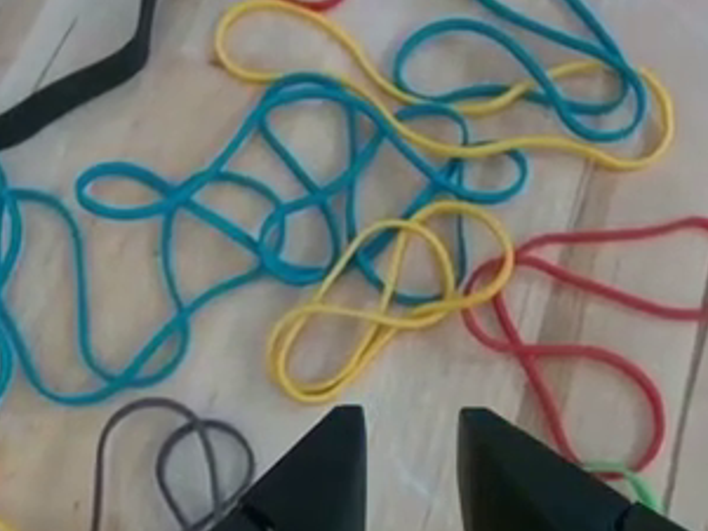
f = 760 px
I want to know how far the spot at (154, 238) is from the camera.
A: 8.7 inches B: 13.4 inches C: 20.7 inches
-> A: 8.7 inches
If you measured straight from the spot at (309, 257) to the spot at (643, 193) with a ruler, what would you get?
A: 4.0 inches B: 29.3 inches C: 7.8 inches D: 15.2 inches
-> A: 4.0 inches
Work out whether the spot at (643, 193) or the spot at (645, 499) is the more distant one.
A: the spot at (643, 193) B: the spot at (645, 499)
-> A: the spot at (643, 193)
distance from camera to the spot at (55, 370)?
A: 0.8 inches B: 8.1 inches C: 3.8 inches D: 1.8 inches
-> B: 8.1 inches
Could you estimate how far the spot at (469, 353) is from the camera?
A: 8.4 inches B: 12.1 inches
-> A: 8.4 inches
